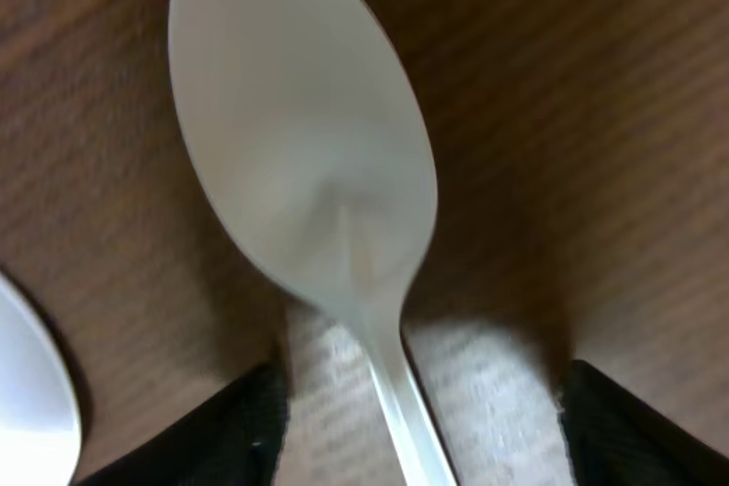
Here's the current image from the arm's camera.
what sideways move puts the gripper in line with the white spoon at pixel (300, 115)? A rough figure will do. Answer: left by 20 millimeters
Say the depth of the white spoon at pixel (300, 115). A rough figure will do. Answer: roughly 78 millimeters
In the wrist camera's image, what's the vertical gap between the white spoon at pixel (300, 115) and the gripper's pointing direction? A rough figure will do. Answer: up by 57 millimeters
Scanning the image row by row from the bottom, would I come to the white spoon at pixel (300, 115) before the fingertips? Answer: no
